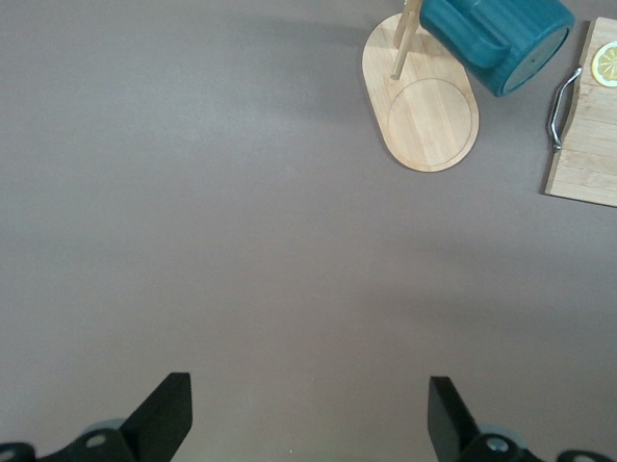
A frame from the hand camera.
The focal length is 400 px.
fingertips to the dark teal cup near 503,34, full move in tool frame pls
Use inches. Just the number. Use signs: + is right and up and forward.
(+5.2, +8.1, +5.8)
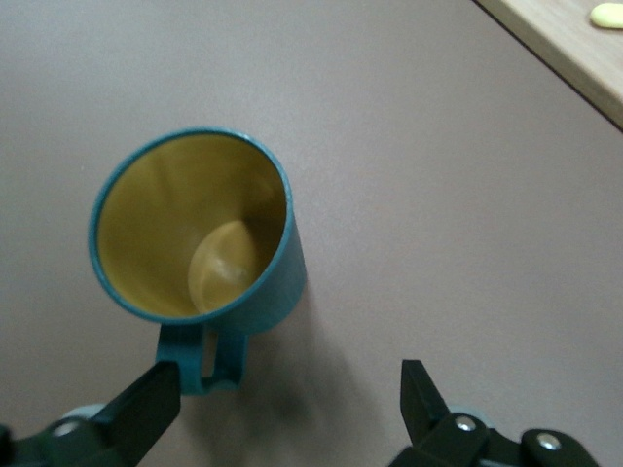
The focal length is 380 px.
fingertips to the cup near 196,250, full move in tool frame pls
Use inches. Just the number. Positive means right and up and forward.
(-2.4, +1.9, +2.7)
